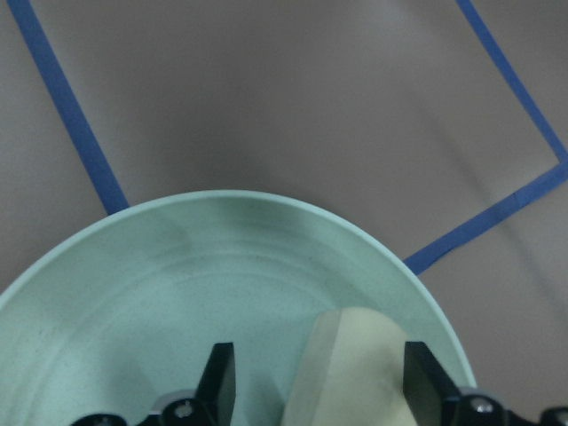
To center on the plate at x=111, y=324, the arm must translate left.
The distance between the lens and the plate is 17 cm.
